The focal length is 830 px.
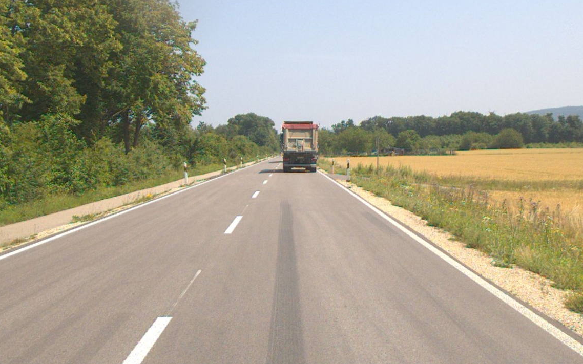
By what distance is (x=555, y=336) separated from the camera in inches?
276

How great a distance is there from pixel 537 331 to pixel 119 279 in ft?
17.2

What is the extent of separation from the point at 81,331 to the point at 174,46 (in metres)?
68.2

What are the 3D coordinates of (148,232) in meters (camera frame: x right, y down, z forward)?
(-2.85, 0.95, 16.61)

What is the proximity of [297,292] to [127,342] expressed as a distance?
2.69 meters

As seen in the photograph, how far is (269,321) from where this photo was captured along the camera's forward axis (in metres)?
7.67

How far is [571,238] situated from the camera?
1391 centimetres

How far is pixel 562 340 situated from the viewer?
22.6ft

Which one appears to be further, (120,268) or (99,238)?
(99,238)

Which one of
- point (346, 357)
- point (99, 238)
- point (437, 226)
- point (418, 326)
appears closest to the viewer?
point (346, 357)

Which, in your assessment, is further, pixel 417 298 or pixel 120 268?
pixel 120 268

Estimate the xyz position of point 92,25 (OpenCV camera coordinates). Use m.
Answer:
(-10.37, -7.82, 43.21)

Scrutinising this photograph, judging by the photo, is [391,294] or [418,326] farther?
[391,294]

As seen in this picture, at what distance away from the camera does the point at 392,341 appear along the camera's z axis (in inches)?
268

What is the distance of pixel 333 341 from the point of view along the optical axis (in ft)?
22.2

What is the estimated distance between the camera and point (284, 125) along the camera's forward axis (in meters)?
59.7

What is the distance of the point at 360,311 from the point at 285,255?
4.40 meters

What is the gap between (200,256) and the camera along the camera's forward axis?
1219 centimetres

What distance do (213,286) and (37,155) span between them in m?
22.9

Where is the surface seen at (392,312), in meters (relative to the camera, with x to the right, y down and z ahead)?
(0.99, 1.21, 8.11)

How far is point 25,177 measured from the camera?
28.4 meters

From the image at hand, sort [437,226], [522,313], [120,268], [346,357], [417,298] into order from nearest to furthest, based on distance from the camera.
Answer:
[346,357] < [522,313] < [417,298] < [120,268] < [437,226]

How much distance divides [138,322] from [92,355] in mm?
1276
